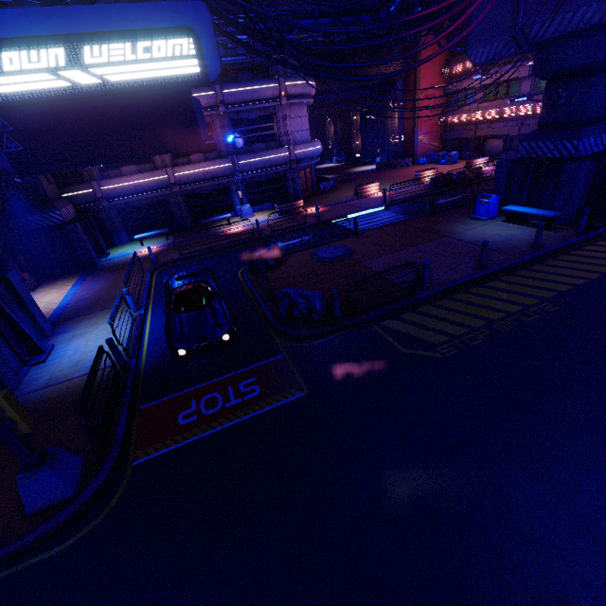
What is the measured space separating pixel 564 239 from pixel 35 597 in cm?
1891

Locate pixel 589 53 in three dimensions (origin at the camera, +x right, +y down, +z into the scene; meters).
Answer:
(11.33, -9.87, 11.98)

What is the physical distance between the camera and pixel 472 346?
8344 mm

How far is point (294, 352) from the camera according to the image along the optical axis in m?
9.24

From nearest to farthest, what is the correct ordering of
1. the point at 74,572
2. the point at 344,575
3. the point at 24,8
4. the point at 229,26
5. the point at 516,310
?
the point at 24,8
the point at 344,575
the point at 74,572
the point at 516,310
the point at 229,26

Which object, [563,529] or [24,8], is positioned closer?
[24,8]

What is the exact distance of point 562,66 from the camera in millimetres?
12859

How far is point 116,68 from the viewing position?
397cm

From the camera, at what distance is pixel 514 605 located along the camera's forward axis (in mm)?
3979

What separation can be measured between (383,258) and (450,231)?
4556mm

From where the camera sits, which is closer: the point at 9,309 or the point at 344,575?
the point at 344,575

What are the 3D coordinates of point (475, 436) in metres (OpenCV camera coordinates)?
(3.47, 2.67, 6.08)

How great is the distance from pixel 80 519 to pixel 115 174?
2338 centimetres

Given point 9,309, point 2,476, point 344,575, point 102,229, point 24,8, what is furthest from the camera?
point 102,229

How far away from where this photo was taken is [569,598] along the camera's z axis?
3957 mm

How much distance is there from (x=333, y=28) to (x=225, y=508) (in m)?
10.4

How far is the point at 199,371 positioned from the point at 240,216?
751 inches

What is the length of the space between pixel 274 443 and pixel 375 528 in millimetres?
2535

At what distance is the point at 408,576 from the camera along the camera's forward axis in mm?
4387

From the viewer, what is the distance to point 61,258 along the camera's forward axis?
19.0 m

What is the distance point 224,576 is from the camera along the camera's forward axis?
4.70 meters

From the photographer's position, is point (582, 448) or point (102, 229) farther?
point (102, 229)

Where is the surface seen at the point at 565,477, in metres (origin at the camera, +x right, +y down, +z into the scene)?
(4.50, 2.99, 5.19)
